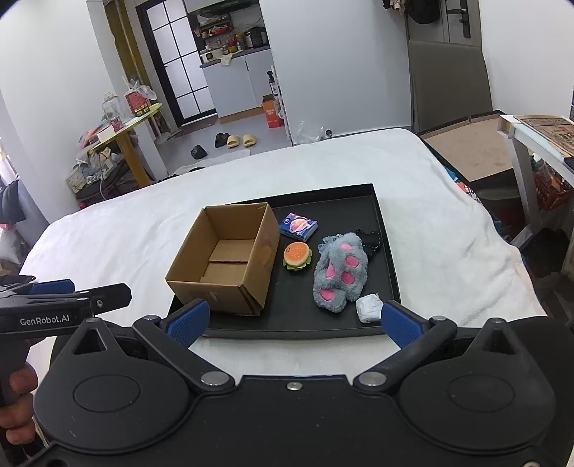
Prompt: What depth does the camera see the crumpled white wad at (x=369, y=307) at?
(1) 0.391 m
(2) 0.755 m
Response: (1)

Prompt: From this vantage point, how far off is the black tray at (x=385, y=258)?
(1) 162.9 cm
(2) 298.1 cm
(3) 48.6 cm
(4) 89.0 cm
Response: (3)

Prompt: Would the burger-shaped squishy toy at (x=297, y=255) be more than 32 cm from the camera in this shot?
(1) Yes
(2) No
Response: (1)

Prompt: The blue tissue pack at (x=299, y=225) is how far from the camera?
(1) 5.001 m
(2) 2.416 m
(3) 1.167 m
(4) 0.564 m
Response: (4)

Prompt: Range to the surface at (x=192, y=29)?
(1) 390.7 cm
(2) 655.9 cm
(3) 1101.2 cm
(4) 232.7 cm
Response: (4)

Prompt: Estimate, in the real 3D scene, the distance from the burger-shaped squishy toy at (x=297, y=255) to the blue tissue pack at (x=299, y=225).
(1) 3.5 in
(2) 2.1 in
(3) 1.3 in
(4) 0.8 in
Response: (1)

